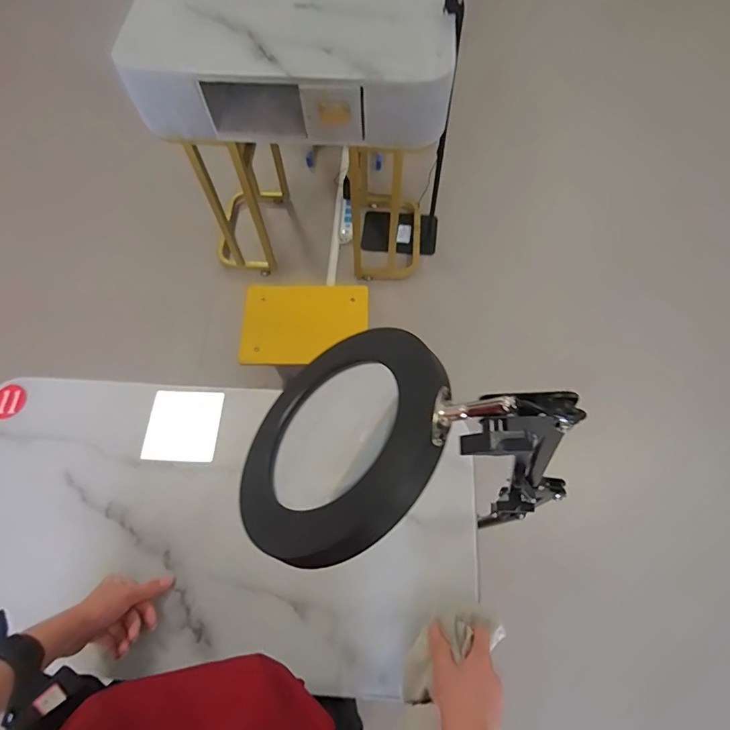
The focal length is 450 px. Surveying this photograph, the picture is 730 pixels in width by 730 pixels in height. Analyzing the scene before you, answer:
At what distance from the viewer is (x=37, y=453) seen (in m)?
0.694

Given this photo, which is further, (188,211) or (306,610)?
(188,211)

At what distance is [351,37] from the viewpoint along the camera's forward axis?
114.0 cm

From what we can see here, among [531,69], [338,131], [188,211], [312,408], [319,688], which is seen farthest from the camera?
[531,69]

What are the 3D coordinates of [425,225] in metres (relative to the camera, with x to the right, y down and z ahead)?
(0.235, -0.541, 1.757)

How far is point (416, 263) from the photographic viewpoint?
1.736 meters

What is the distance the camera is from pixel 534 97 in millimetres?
1805

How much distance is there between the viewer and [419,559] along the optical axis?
2.022 feet

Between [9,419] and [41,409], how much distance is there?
0.145 feet

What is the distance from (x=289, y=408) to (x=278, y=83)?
1.016 m

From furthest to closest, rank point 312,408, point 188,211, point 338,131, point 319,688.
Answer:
point 188,211
point 338,131
point 319,688
point 312,408

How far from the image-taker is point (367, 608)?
598 millimetres

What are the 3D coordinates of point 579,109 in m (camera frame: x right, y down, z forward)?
(0.839, -0.999, 1.777)

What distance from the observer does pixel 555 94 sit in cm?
177.0

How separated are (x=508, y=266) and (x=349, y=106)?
1.275 m

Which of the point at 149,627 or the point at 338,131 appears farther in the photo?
the point at 338,131

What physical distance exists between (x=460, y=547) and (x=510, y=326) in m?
1.637

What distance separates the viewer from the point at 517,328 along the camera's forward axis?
2.104m

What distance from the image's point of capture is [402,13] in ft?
3.574

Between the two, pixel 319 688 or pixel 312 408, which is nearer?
pixel 312 408

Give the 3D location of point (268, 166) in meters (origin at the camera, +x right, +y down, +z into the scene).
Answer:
(-0.436, -0.892, 2.043)

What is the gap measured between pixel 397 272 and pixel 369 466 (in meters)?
1.564

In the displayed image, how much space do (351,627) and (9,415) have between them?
0.624m
